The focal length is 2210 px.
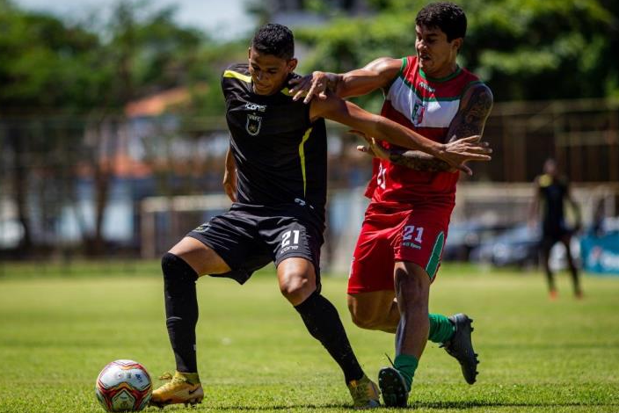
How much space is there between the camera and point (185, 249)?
13.5 metres

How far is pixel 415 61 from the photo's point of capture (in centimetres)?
1474

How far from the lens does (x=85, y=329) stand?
28.7 m

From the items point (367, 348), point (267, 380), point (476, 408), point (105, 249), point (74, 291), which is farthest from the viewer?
point (105, 249)

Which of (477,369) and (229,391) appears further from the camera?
(477,369)

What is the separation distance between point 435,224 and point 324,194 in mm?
743

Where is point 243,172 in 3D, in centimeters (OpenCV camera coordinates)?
(-43, -22, 1420)

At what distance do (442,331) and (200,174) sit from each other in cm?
5257

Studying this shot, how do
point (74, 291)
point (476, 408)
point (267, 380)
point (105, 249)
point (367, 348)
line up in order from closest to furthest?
point (476, 408) < point (267, 380) < point (367, 348) < point (74, 291) < point (105, 249)

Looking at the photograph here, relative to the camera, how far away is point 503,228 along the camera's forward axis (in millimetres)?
70566

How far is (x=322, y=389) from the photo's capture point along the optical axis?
15578mm

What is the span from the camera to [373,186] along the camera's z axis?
15.1m

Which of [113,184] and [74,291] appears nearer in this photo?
[74,291]

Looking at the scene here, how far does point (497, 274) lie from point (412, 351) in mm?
46703

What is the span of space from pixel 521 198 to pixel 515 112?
128 inches

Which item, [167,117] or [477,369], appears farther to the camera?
[167,117]

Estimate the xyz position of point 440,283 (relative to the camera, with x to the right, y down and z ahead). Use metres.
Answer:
(2.95, 1.73, 49.53)

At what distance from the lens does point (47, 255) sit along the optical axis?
218 ft

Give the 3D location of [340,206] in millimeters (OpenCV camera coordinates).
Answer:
(924, 13, 65313)

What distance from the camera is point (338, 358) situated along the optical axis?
519 inches

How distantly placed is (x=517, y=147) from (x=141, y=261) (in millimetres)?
15337

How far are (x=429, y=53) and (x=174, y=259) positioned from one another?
84.9 inches

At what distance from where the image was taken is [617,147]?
7563 cm
